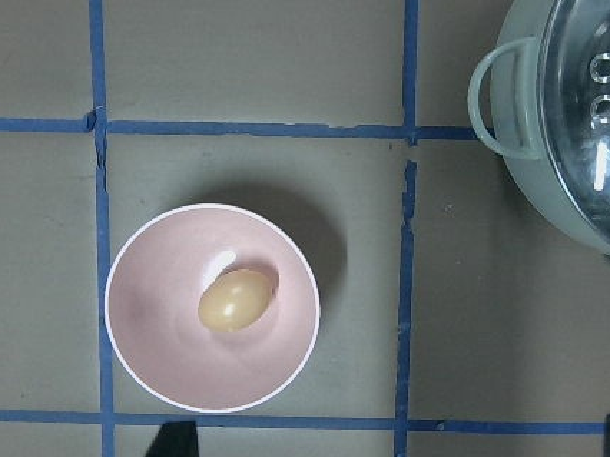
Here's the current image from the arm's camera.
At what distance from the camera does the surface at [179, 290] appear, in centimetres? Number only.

53.0

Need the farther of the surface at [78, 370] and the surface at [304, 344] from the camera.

surface at [78, 370]

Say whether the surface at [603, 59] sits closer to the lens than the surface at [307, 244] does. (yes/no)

yes

